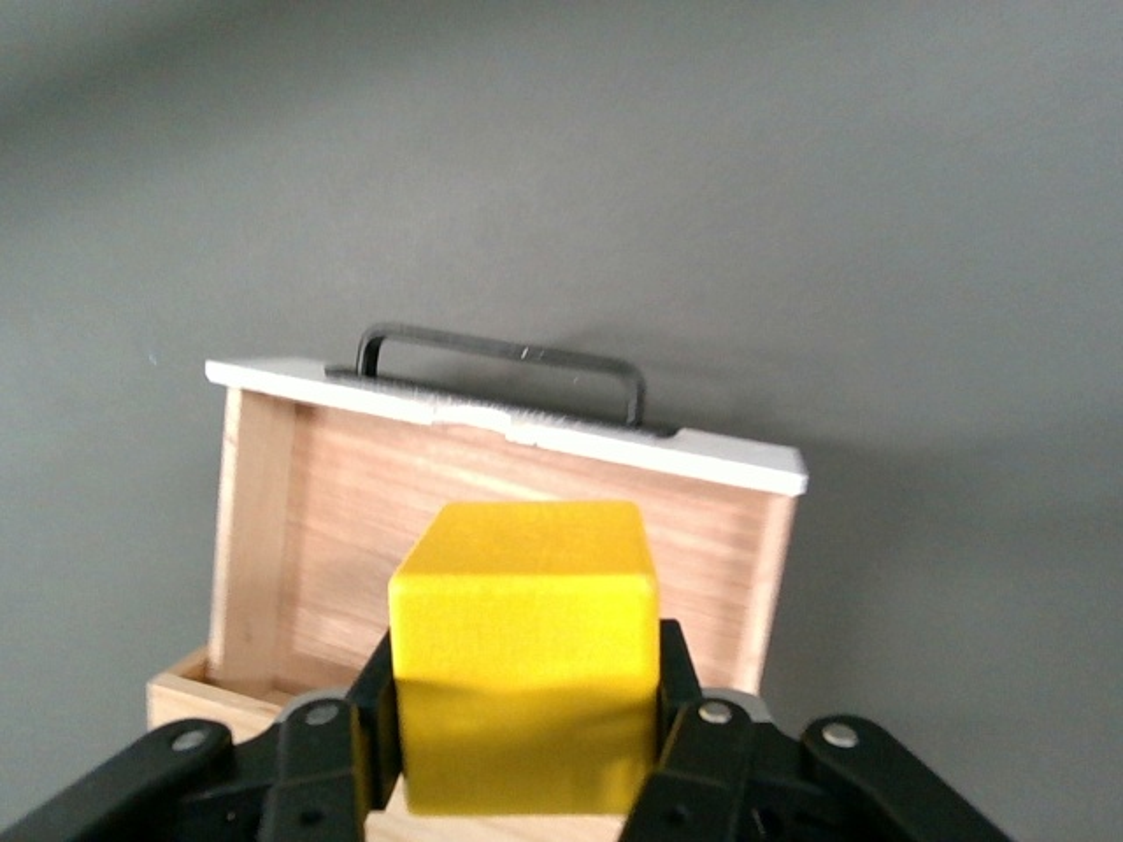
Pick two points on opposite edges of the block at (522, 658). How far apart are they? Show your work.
Actual size ~ 4.9 cm
Edges: (392, 660), (659, 657)
Apparent size = sqrt((659 - 392)**2 + (660 - 657)**2) = 267 px
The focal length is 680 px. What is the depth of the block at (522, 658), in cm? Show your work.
Distance from the camera = focal length * actual size / apparent size = 680 * 4.9 / 267 = 12.5 cm
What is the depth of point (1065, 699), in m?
0.448
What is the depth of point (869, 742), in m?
0.103
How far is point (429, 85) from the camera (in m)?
0.472
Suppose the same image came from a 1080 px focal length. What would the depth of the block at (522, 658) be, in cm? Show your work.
Distance from the camera = focal length * actual size / apparent size = 1080 * 4.9 / 267 = 19.8 cm
